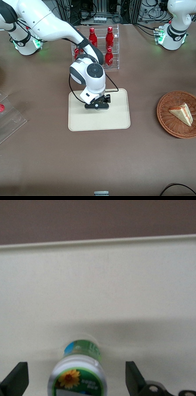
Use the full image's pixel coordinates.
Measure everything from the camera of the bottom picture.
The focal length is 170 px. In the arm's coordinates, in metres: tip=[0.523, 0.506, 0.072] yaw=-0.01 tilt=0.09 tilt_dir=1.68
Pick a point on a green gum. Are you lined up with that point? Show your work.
Green gum: at (77, 377)
Spot straight below the gripper: (77, 363)
Gap right in the picture ~ 0.000 m
Gap up in the picture ~ -0.010 m
Picture right, in the arm's axes = (cos(yaw), sin(yaw)) = (cos(-0.01), sin(-0.01)) = (1.000, -0.010)
Picture up, in the arm's axes = (-sin(yaw), cos(yaw)) = (0.010, 1.000)
Move = gap right * picture right + gap up * picture up = 0.000 * (1.000, -0.010) + (-0.010) * (0.010, 1.000) = (0.000, -0.010) m
Goal = tip + move = (0.523, 0.506) + (0.000, -0.010) = (0.523, 0.496) m
Distance to move = sqrt(0.000**2 + (-0.010)**2) = 0.010 m
Lined up (within 0.02 m)? 0.010 < 0.02, so yes
